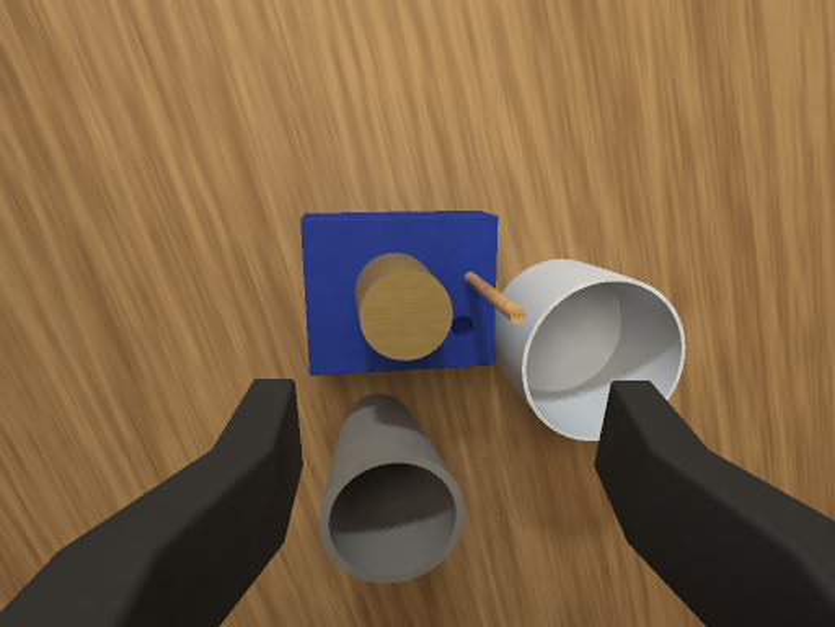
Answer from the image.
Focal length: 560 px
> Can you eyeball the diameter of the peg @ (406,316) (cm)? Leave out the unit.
4
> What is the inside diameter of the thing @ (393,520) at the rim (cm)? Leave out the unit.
5
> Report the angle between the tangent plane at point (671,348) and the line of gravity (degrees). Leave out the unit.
0
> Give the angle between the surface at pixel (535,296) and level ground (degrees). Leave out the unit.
89
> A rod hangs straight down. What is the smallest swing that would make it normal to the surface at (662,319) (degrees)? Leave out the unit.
90
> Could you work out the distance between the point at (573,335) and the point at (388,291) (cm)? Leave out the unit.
14
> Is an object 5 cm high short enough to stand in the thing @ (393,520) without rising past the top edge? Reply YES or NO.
YES.
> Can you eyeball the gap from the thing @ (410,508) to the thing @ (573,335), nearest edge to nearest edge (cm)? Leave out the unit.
5
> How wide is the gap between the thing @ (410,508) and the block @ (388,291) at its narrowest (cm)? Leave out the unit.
2
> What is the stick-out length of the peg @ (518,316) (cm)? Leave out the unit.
7
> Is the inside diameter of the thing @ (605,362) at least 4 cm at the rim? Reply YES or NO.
YES.
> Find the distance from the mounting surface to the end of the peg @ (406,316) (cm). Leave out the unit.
4
